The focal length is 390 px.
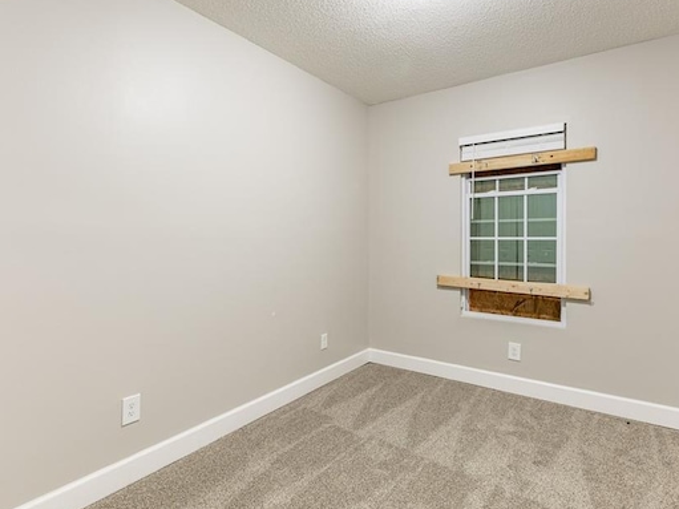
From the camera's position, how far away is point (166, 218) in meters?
1.99

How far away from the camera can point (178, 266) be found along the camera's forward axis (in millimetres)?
2054

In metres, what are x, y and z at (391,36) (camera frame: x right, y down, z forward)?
(0.31, -1.34, 2.34)

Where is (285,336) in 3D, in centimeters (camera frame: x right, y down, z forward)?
(-39, 59, 276)

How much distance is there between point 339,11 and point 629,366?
283cm

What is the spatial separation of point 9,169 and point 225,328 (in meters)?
1.31

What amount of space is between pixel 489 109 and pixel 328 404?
252 centimetres

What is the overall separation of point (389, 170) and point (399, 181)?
5.5 inches

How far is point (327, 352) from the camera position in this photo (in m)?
3.18

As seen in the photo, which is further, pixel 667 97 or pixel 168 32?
pixel 667 97

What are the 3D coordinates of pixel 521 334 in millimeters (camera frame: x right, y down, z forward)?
(1365, 597, 2957)

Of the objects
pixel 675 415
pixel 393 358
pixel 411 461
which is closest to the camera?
pixel 411 461

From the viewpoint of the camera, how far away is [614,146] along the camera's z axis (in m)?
2.56

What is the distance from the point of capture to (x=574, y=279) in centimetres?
273

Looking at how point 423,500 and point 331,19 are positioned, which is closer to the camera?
point 423,500

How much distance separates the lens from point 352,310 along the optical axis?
137 inches

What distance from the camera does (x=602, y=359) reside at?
2660 millimetres

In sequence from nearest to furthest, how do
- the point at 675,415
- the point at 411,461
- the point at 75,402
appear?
the point at 75,402 → the point at 411,461 → the point at 675,415

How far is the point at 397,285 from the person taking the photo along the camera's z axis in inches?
139

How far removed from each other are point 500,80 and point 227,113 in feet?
6.79

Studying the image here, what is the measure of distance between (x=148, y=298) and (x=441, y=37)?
2268mm

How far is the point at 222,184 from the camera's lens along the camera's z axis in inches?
89.3
